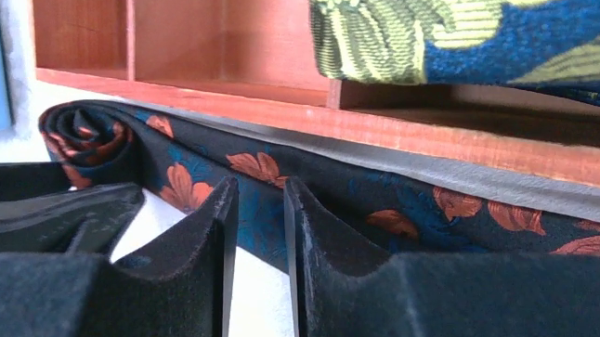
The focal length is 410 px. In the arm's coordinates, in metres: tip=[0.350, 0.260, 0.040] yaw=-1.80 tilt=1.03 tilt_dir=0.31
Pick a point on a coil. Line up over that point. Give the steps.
Coil: at (86, 137)
Going straight down, the gripper lands at: (282, 180)
Gap right in the image ≈ -0.111 m
Gap up in the image ≈ 0.013 m
Image right, in the arm's axes = (cos(yaw), sin(yaw)) = (cos(-1.80), sin(-1.80)) = (-0.227, -0.974)
Image up, in the arm's axes = (-sin(yaw), cos(yaw)) = (0.974, -0.227)
Move = gap right * image right + gap up * image up = -0.111 * (-0.227, -0.974) + 0.013 * (0.974, -0.227) = (0.038, 0.105) m
New position = tip + move = (0.350, 0.260) + (0.038, 0.105) = (0.388, 0.365) m
Length of the move = sqrt(0.038^2 + 0.105^2) = 0.112 m
Lined up already (within 0.02 m)? 0.112 >= 0.02, so no
